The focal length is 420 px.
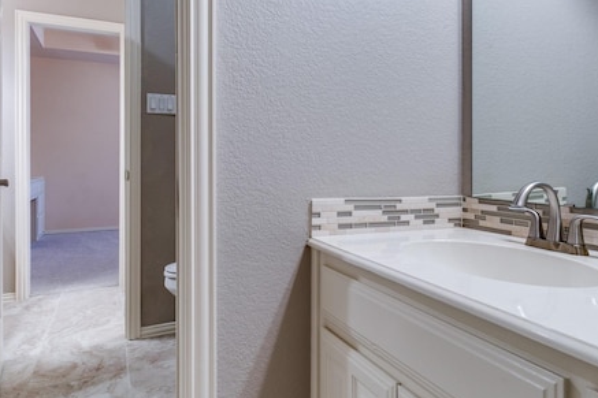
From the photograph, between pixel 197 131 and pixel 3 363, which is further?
pixel 3 363

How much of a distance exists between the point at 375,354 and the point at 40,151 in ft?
19.1

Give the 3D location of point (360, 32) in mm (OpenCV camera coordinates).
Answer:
(175, -472, 1159)

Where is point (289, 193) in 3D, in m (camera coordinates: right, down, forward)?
(-0.02, -0.02, 1.12)

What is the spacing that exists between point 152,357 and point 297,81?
65.8 inches

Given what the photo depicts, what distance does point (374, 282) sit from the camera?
2.86ft

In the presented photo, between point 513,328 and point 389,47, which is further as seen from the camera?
point 389,47

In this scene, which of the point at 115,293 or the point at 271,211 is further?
the point at 115,293

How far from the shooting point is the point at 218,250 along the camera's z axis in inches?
41.9

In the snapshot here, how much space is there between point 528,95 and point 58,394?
6.80ft

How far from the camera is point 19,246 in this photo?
288 cm

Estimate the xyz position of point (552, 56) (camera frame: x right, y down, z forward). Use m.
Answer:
(0.69, -0.39, 1.09)

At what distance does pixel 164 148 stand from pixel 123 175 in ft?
1.12

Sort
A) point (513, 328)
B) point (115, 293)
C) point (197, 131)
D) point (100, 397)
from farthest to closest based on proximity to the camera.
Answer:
point (115, 293) > point (100, 397) > point (197, 131) > point (513, 328)

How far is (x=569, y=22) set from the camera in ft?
3.37

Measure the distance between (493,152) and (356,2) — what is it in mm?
604

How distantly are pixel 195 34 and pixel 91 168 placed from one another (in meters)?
5.47

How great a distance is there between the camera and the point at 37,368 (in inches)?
81.7

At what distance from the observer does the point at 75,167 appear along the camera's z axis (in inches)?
228

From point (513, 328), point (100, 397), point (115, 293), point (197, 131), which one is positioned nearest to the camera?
point (513, 328)

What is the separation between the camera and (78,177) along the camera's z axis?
19.0ft

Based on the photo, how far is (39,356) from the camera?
2189mm

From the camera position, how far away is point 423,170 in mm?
1260
